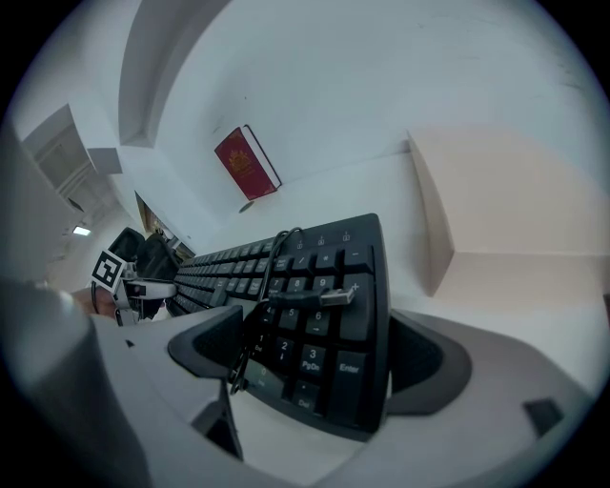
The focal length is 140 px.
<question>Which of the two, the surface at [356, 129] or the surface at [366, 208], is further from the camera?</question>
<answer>Depth comparison of the surface at [356, 129] and the surface at [366, 208]: the farther is the surface at [356, 129].</answer>
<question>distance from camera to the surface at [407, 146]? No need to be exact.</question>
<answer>The depth of the surface at [407, 146] is 25 centimeters.</answer>
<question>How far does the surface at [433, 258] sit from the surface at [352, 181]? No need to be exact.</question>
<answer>Between the surface at [352, 181] and the surface at [433, 258], the distance is 22 centimeters.</answer>
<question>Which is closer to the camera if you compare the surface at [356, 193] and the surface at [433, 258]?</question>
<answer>Depth-wise, of the surface at [356, 193] and the surface at [433, 258], the nearer is the surface at [433, 258].</answer>
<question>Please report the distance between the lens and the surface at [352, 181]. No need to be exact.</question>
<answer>The scene depth at the surface at [352, 181] is 27 centimeters.</answer>
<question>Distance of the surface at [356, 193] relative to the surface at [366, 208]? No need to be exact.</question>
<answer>The segment joining the surface at [366, 208] and the surface at [356, 193] has a length of 5 centimeters.</answer>
